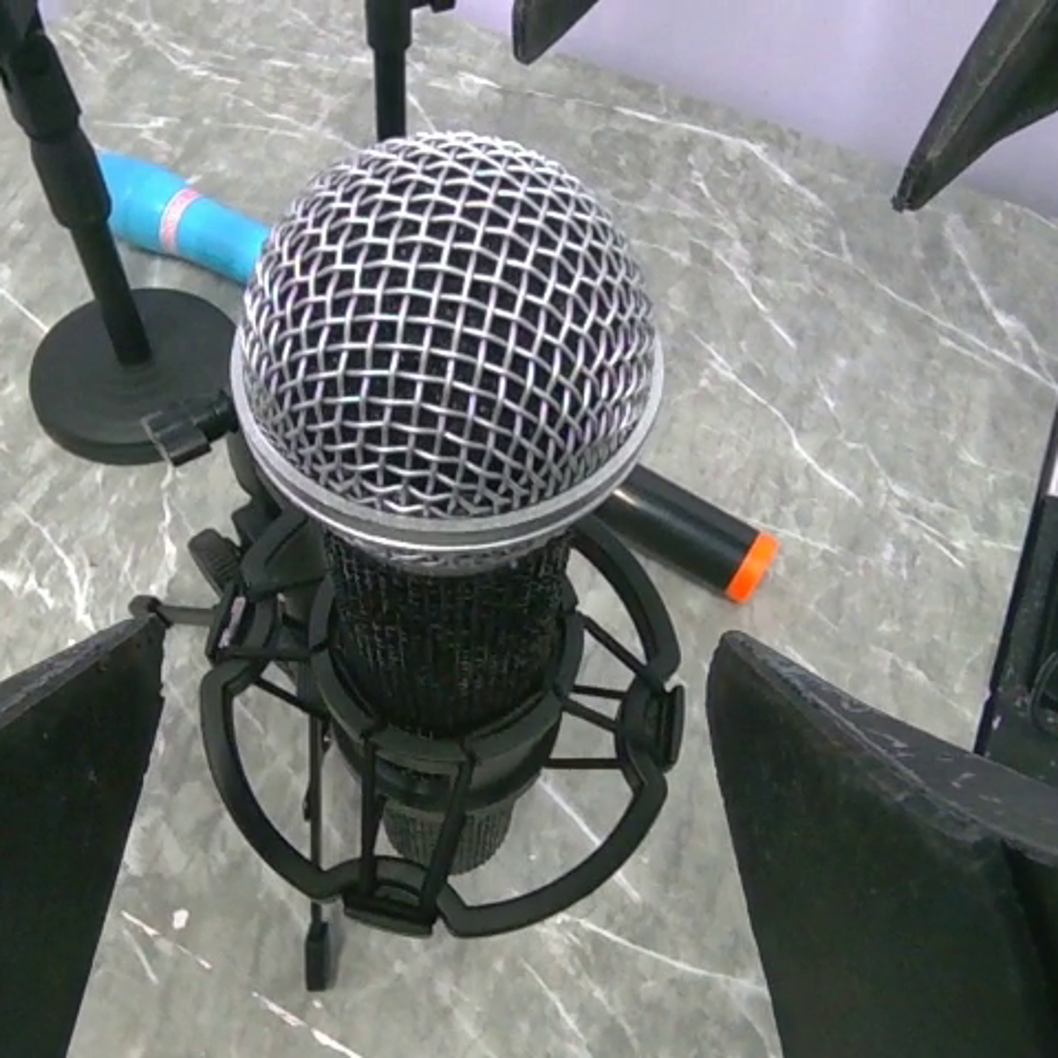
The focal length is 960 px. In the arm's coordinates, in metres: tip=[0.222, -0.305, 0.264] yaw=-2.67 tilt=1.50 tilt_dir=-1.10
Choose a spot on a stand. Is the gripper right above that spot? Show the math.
Stand: pixel (133, 353)
Spot straight below the gripper: (432, 646)
Error right in the image ≈ -0.160 m
Error up in the image ≈ 0.271 m
Image right, in the arm's axes = (cos(yaw), sin(yaw)) = (cos(-2.67), sin(-2.67)) = (-0.891, -0.454)
Image up, in the arm's axes = (-sin(yaw), cos(yaw)) = (0.454, -0.891)
Move = error right × image right + error up × image up = -0.160 × (-0.891, -0.454) + 0.271 × (0.454, -0.891) = (0.266, -0.169) m
New position = tip + move = (0.222, -0.305) + (0.266, -0.169) = (0.488, -0.474) m
Length of the move = √(0.266² + (-0.169)²) = 0.315 m
Lined up (within 0.02 m)? 0.315 ≥ 0.02, so no
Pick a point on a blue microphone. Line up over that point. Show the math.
Blue microphone: pixel (173, 221)
Spot straight below the gripper: (432, 646)
Error right in the image ≈ -0.155 m
Error up in the image ≈ 0.359 m
Image right, in the arm's axes = (cos(yaw), sin(yaw)) = (cos(-2.67), sin(-2.67)) = (-0.891, -0.454)
Image up, in the arm's axes = (-sin(yaw), cos(yaw)) = (0.454, -0.891)
Move = error right × image right + error up × image up = -0.155 × (-0.891, -0.454) + 0.359 × (0.454, -0.891) = (0.301, -0.249) m
New position = tip + move = (0.222, -0.305) + (0.301, -0.249) = (0.523, -0.554) m
Length of the move = √(0.301² + (-0.249)²) = 0.391 m
Lined up to begin with (within 0.02 m)? 0.391 ≥ 0.02, so no
